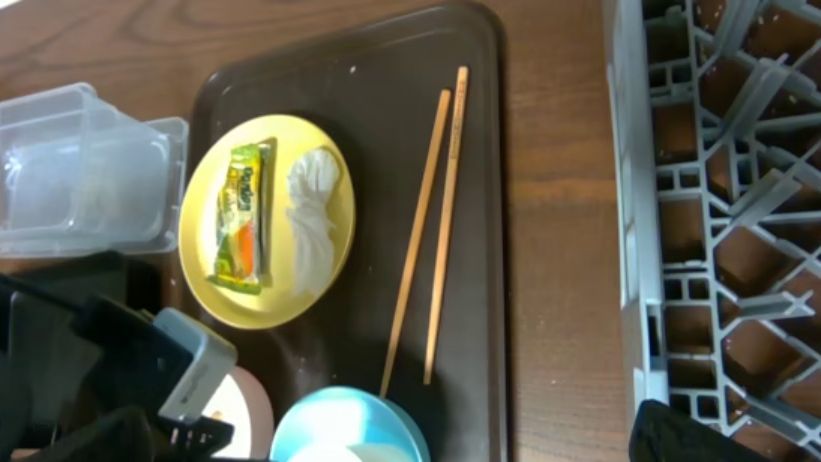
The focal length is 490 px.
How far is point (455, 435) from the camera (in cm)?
34.1
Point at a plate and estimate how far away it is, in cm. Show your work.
Position in the image: (254, 312)
Endpoints: (267, 116), (267, 327)
Apparent size = 327 - 116 = 211 px
True size ≈ 18.3 cm
Depth = focal length × true size / apparent size = 490 × 18.3 / 211 = 42.5 cm
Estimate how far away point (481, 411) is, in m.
0.34
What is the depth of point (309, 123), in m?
0.40
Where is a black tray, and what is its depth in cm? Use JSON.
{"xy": [357, 80], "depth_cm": 40.8}
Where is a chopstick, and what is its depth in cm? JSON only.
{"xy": [443, 95], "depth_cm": 36.8}
